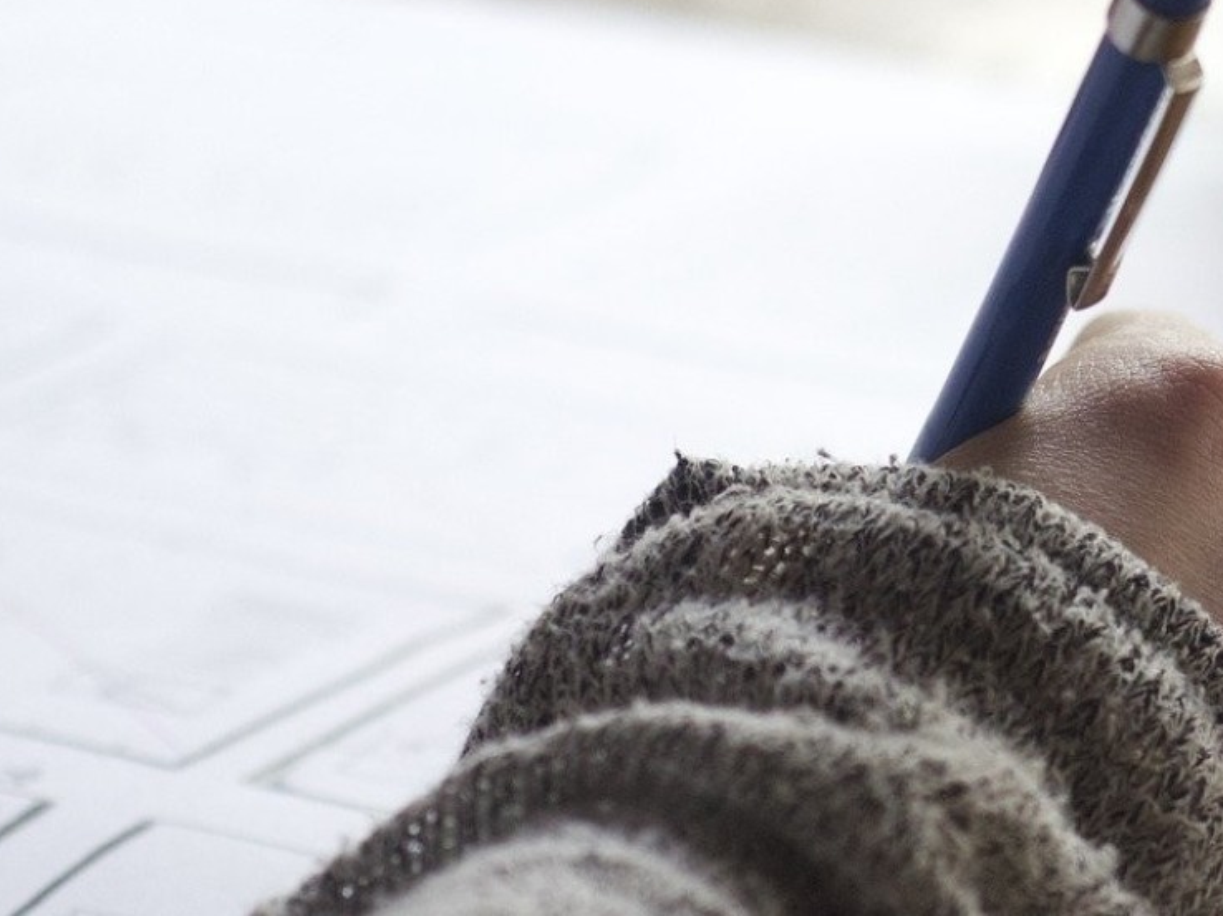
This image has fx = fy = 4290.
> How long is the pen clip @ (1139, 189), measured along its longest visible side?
approximately 0.036 m
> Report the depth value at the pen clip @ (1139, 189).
approximately 0.567 m
